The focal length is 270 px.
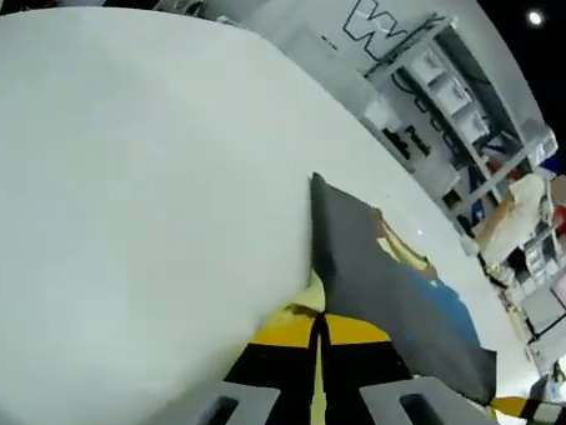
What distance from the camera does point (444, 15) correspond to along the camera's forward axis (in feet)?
5.61

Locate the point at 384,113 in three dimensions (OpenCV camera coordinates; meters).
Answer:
(0.800, -0.796, 1.907)

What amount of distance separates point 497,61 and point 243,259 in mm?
3322

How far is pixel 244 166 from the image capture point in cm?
18.8

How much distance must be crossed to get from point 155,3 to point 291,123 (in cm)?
206.8

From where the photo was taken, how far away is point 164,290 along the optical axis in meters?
0.09

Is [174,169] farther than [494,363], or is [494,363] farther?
[494,363]

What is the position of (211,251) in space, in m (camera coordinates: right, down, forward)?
(-0.034, 0.019, 0.121)

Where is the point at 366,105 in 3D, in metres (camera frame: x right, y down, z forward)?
(0.349, -0.453, 1.020)

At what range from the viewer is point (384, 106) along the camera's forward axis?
195.1 centimetres

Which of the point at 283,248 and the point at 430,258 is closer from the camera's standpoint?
the point at 283,248

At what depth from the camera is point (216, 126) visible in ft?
0.65

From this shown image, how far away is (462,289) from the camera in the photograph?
432 millimetres

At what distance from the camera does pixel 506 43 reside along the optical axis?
1651 mm

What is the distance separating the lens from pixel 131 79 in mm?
155

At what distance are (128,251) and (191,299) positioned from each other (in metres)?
0.03

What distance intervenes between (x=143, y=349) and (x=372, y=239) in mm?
223

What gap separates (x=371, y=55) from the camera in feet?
6.94

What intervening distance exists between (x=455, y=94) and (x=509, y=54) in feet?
4.45

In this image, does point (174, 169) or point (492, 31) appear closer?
point (174, 169)

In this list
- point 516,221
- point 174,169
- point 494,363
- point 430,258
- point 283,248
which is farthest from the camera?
point 516,221

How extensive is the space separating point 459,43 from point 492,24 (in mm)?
982

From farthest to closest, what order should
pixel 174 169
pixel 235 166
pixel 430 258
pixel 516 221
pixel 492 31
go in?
pixel 492 31, pixel 516 221, pixel 430 258, pixel 235 166, pixel 174 169
